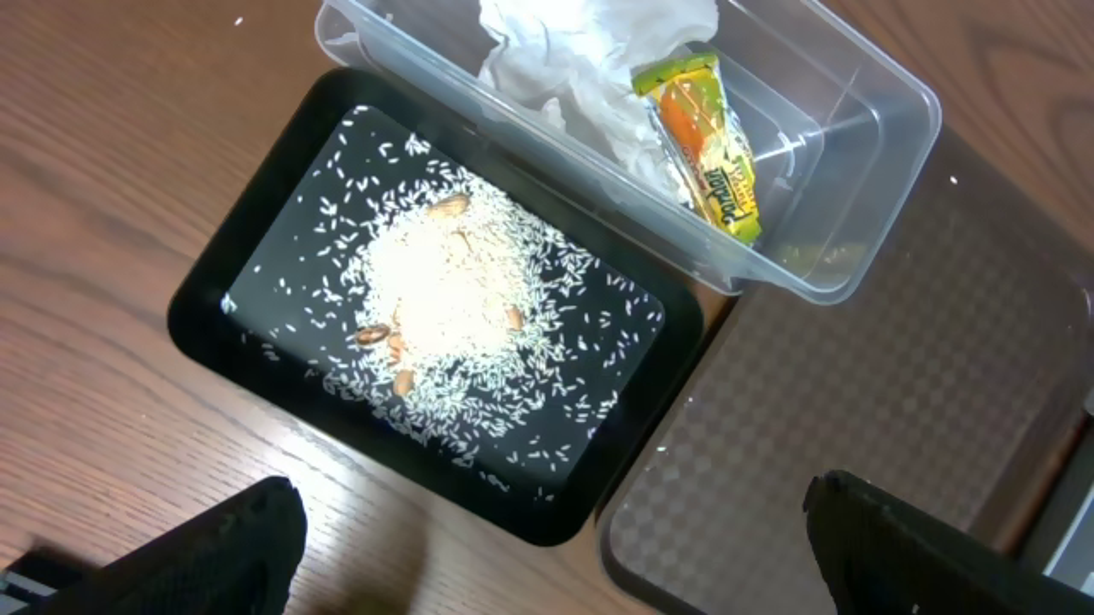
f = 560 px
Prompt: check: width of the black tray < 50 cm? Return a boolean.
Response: true

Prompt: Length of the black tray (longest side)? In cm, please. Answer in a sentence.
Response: It comes to about 29.5 cm.

